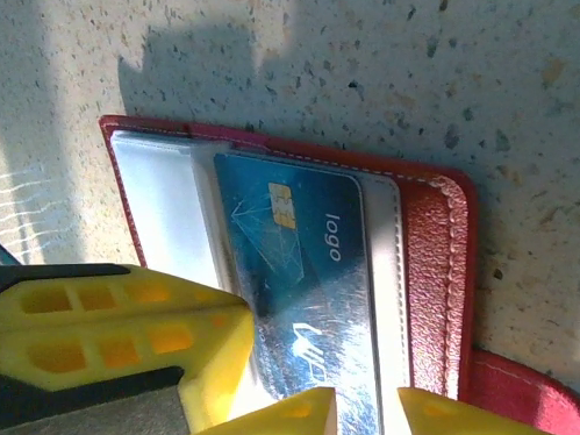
Input: In standard image pixel coordinates, would the check x(the blue card at <293, 218>) < x(the wallet at <420, 256>) pass?
Output: yes
Input: After img = np.fliplr(img), which side of the blue card at <293, 218> is the wallet at <420, 256> on, right or left?
Output: left
